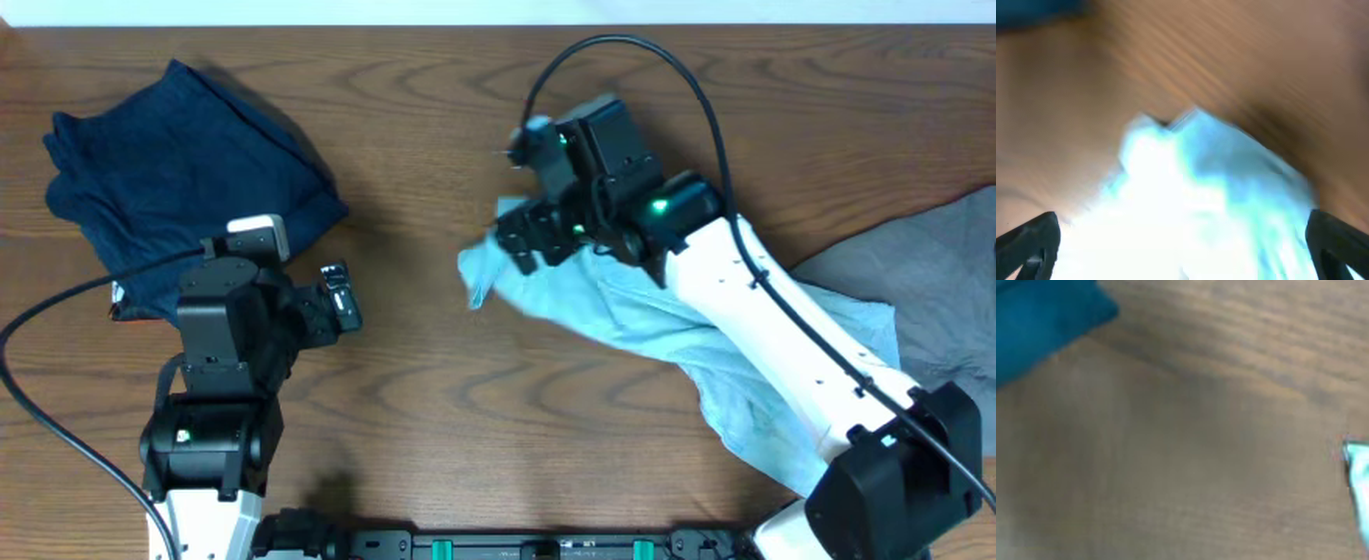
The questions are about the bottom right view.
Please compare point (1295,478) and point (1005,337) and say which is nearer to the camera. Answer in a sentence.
Out of point (1295,478) and point (1005,337), closest to the camera is point (1005,337).
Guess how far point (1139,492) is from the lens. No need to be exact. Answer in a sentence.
The distance between the camera and point (1139,492) comes out to 311mm.
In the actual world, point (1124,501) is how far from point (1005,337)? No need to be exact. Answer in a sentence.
The actual distance between point (1124,501) and point (1005,337) is close to 112mm.
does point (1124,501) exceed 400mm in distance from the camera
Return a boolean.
False
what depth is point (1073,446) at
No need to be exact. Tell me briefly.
Point (1073,446) has a depth from the camera of 311mm.
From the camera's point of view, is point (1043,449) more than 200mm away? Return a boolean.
True
